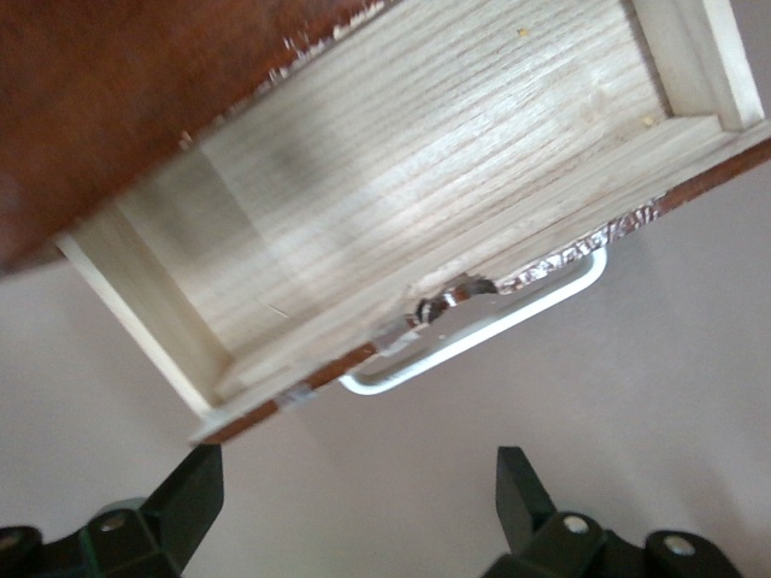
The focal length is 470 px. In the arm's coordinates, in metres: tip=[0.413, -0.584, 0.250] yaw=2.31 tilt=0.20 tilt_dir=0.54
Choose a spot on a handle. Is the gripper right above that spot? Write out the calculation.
Handle: pixel (374, 384)
Where the gripper would land: (388, 282)
Offset right in the image ≈ -0.004 m
Offset up in the image ≈ -0.024 m
Image right, in the arm's axes = (cos(yaw), sin(yaw)) = (cos(2.31), sin(2.31)) = (-0.674, 0.739)
Image up, in the arm's axes = (-sin(yaw), cos(yaw)) = (-0.739, -0.674)
Move = offset right × image right + offset up × image up = -0.004 × (-0.674, 0.739) + (-0.024) × (-0.739, -0.674) = (0.020, 0.013) m
Goal = tip + move = (0.413, -0.584) + (0.020, 0.013) = (0.433, -0.571) m
Length of the move = √(0.020² + 0.013²) = 0.024 m
Lined up (within 0.02 m)? 0.024 ≥ 0.02, so no
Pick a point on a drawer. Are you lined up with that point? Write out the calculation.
Drawer: pixel (490, 139)
Where the gripper would land: (388, 282)
Offset right in the image ≈ 0.065 m
Offset up in the image ≈ 0.114 m
Image right, in the arm's axes = (cos(yaw), sin(yaw)) = (cos(2.31), sin(2.31)) = (-0.674, 0.739)
Image up, in the arm's axes = (-sin(yaw), cos(yaw)) = (-0.739, -0.674)
Move = offset right × image right + offset up × image up = 0.065 × (-0.674, 0.739) + 0.114 × (-0.739, -0.674) = (-0.128, -0.029) m
Goal = tip + move = (0.413, -0.584) + (-0.128, -0.029) = (0.285, -0.613) m
Length of the move = √((-0.128)² + (-0.029)²) = 0.131 m
Lined up (within 0.02 m)? 0.131 ≥ 0.02, so no
